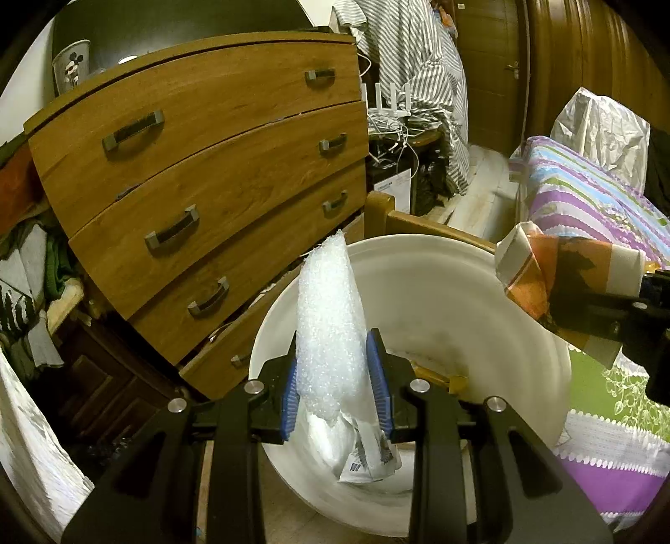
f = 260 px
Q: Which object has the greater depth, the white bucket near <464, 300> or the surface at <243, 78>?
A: surface at <243, 78>
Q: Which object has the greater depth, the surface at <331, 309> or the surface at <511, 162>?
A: surface at <511, 162>
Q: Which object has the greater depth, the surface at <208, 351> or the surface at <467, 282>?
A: surface at <208, 351>
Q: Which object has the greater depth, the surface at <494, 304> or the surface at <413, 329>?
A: surface at <413, 329>
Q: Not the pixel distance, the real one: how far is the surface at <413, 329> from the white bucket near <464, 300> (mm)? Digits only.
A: 84
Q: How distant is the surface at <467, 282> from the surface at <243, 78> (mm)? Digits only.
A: 489
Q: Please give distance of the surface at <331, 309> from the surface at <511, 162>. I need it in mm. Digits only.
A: 1477
